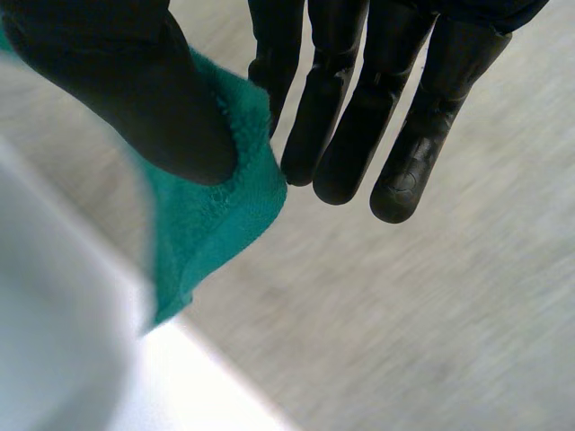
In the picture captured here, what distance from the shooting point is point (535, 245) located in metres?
0.564

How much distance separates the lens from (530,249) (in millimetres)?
566

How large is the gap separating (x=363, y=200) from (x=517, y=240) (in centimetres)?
25.5

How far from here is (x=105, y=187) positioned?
58.1cm

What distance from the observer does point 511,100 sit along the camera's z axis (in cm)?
55.0

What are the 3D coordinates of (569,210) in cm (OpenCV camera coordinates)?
(44.5, -0.3, 54.8)

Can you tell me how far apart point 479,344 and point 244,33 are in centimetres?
67.5

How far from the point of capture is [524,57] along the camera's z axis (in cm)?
54.0

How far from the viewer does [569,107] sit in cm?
53.4

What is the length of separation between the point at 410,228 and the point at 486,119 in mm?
211

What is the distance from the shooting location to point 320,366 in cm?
66.5

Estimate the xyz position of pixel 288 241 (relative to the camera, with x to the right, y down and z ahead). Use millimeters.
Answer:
(8, 55, 658)

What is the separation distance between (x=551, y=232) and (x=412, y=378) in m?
0.340

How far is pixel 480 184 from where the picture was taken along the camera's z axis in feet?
1.884

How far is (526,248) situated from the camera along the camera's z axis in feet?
1.861

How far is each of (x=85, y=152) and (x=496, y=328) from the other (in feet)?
2.500

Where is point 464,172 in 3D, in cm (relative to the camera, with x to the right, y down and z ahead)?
(29.5, -6.5, 57.8)

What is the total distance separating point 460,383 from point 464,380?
0.035 feet
